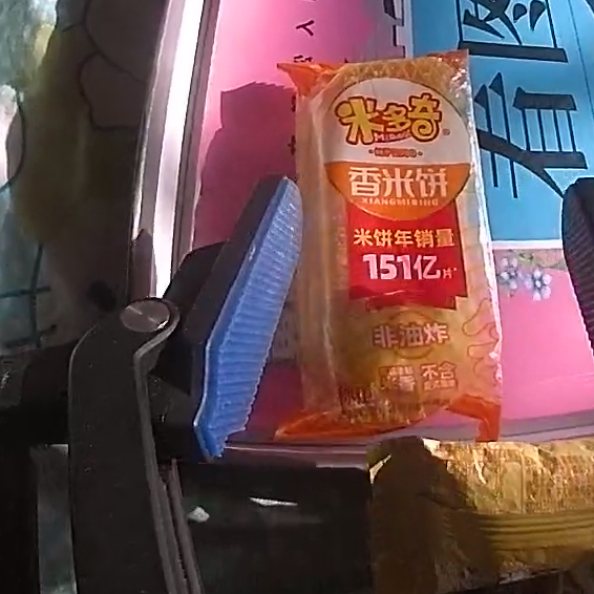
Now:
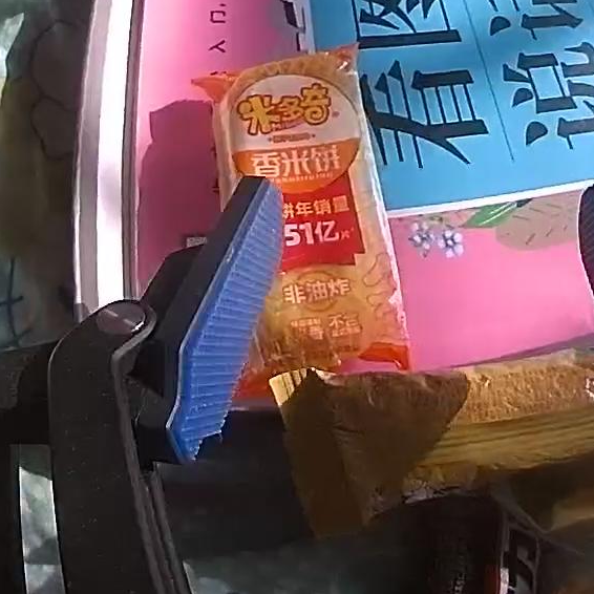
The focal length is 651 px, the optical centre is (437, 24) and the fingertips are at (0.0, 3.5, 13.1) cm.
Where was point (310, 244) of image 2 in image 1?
[408, 279]
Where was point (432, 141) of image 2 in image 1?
[530, 169]
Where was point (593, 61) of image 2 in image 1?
out of view
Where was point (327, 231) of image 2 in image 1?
[428, 267]
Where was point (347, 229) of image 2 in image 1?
[450, 267]
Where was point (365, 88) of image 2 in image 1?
[471, 103]
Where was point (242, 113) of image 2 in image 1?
[342, 116]
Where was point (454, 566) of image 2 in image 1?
out of view
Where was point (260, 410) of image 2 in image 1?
[336, 466]
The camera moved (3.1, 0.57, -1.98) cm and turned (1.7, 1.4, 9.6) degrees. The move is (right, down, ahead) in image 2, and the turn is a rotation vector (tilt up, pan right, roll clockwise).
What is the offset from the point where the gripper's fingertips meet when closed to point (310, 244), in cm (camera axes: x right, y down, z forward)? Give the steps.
In image 1: (408, 279)
Lens distortion: noticeable, but triangulation still works here
Corrected for the turn = (408, 279) rotated by (-1.7, -1.4, -9.6) degrees = (437, 304)
Parallax in x = 437 - 310 = 127 px
Pixels from centre = 437 - 437 = 0 px
Depth = (focal length * move right - pixels from centre * move ahead) / parallax = (651 * 3.1 - 0 * (-1.98)) / 127 = (2018.1 - 0) / 127 = 2018.1 / 127 = 15.9 cm
Right of the camera ~ -3.3 cm
Down from the camera ~ 5.7 cm
From the fingertips = (right, down, depth) - fingertips = (-3.3, 5.7, 15.9) - (0.0, 3.5, 13.1) = (-3.3, 2.2, 2.8) cm
Between the fingers? no
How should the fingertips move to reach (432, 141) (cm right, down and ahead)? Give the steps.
In image 1: (530, 169)
Lens distortion: small
Corrected for the turn = (530, 169) rotated by (-1.7, -1.4, -9.6) degrees = (539, 172)
Parallax in x = 539 - 432 = 107 px
Pixels from centre = 539 - 437 = 102 px
Depth = (focal length * move right - pixels from centre * move ahead) / parallax = (651 * 3.1 - 102 * (-1.98)) / 107 = (2018.1 - (-201.96)) / 107 = 2220.06 / 107 = 20.7 cm
Right of the camera = (x - centre x) * depth / focal length = (432 - 437) * 20.7 / 651 = -0.2 cm
Down from the camera = (y - centre y) * depth / focal length = (141 - 24) * 20.7 / 651 = 3.7 cm
From the fingertips = (right, down, depth) - fingertips = (-0.2, 3.7, 20.7) - (0.0, 3.5, 13.1) = (-0.2, 0.2, 7.6) cm
Between the fingers? no
